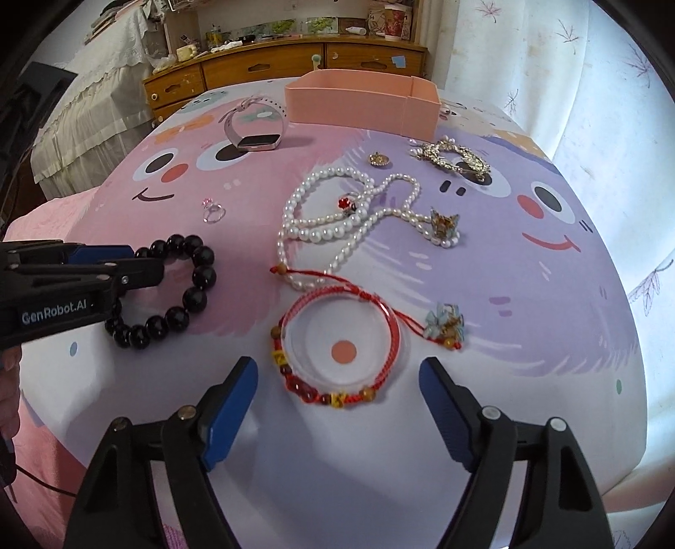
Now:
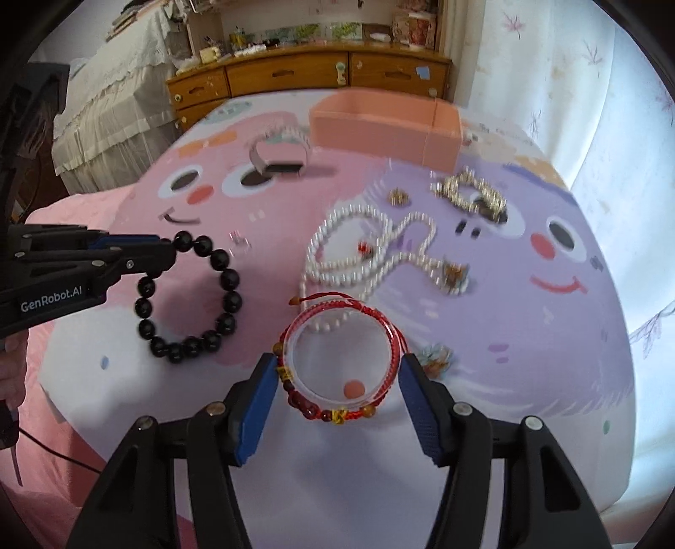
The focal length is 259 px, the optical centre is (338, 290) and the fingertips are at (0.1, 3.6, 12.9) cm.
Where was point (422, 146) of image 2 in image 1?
[401, 113]
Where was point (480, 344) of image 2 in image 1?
[480, 296]
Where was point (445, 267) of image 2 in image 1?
[434, 218]
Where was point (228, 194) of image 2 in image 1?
[203, 169]
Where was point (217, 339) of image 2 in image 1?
[185, 317]
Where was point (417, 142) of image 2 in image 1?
[394, 112]
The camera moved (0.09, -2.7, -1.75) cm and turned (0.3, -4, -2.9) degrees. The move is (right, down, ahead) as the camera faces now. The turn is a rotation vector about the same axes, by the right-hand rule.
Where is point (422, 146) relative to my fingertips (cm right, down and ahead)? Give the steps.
In image 1: (401, 113)
Lens distortion: too large to triangulate
Depth ≈ 23.2 cm
Right of the camera ≈ 8.9 cm
Down from the camera ≈ -15.3 cm
Offset = (right, down, depth) - fingertips = (8.9, -15.3, 23.2) - (0.1, 3.6, 12.9) = (8.8, -18.9, 10.3) cm
Would closing now pinch that exact spot? no
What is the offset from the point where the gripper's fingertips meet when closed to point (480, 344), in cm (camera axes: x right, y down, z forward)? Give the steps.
In image 1: (480, 296)
Lens distortion: too large to triangulate
Depth ≈ 15.3 cm
Right of the camera ≈ 9.6 cm
Down from the camera ≈ 3.6 cm
Offset = (right, down, depth) - fingertips = (9.6, 3.6, 15.3) - (0.1, 3.6, 12.9) = (9.5, 0.0, 2.4) cm
Would closing now pinch that exact spot? no
